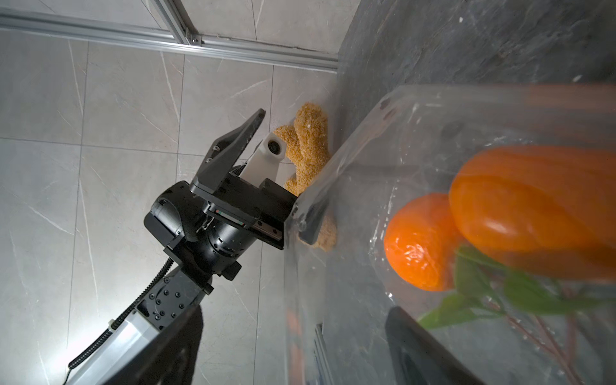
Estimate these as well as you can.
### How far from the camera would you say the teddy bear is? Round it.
The teddy bear sits 0.45 meters from the camera.

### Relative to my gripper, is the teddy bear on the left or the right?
For alignment with the teddy bear, the direction of travel is right.

